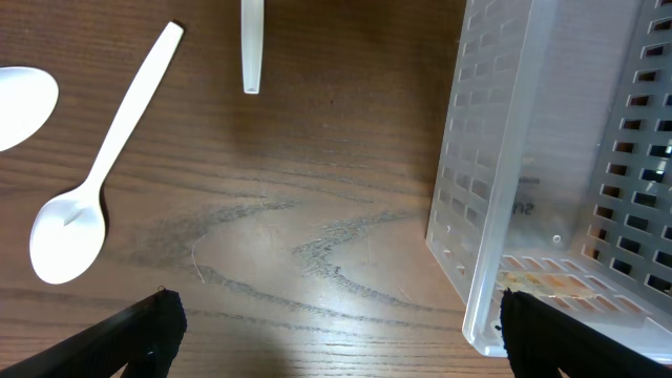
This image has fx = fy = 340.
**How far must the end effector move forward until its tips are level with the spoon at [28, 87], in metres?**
about 0.110 metres

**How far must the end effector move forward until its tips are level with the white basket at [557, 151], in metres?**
about 0.131 metres

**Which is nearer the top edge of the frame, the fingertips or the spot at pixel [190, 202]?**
the spot at pixel [190, 202]

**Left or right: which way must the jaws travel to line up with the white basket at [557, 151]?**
right

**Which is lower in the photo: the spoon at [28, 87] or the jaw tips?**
the jaw tips

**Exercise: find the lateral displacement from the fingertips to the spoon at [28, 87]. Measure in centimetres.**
left: 16.1 centimetres

